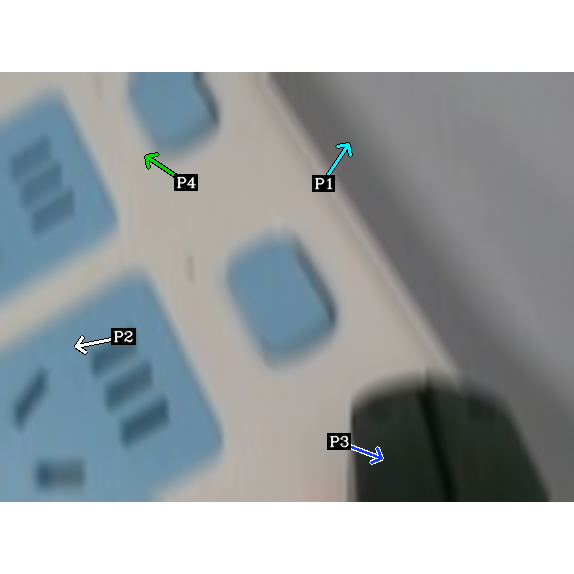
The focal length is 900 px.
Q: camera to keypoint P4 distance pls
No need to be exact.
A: Around 148 millimetres.
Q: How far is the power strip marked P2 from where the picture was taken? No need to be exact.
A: Roughly 135 millimetres from the viewpoint.
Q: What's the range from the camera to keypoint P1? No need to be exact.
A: Looks like 173 millimetres.
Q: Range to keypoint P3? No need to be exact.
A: Its depth is about 83 millimetres.
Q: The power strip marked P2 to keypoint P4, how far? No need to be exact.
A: I'd say 33 millimetres.
